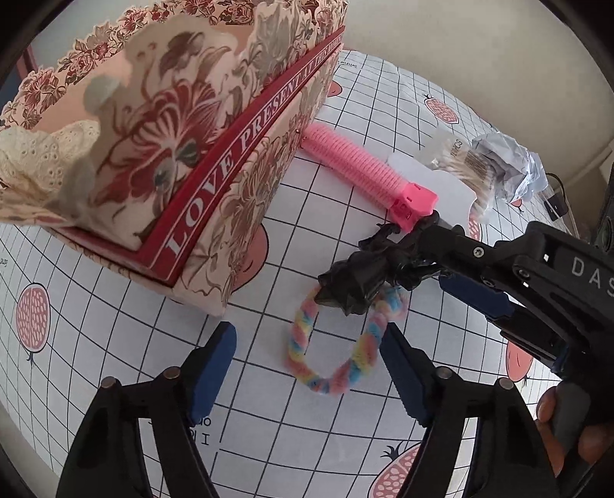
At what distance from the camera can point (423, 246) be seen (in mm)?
112

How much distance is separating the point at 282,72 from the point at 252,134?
0.03 meters

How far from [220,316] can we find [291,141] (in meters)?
0.11

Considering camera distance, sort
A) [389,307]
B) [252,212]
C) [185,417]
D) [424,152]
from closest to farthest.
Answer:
[185,417]
[252,212]
[389,307]
[424,152]

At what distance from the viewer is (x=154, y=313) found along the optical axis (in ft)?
0.38

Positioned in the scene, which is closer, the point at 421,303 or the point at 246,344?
the point at 246,344

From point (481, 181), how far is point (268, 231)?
19.3cm

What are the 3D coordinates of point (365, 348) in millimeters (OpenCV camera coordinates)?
(35, 59, 128)

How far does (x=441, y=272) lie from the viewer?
120 millimetres

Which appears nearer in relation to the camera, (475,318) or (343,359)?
(343,359)

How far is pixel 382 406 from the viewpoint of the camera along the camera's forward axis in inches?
4.54

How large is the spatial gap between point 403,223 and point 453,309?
0.248 feet

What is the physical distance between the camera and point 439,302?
0.485 feet

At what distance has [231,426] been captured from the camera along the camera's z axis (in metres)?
0.10

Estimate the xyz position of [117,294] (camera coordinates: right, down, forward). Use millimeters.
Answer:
(-120, 27, 113)

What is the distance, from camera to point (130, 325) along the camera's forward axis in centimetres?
10.8

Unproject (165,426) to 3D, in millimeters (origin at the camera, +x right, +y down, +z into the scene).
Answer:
(-40, 49, 43)

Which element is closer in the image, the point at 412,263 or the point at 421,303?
the point at 412,263

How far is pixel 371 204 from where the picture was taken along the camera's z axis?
0.548 ft

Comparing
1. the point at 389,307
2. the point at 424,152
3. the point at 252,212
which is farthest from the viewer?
the point at 424,152

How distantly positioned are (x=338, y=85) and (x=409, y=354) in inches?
11.01

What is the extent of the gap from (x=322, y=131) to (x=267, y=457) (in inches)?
8.42

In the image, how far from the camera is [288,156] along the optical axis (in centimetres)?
14.4
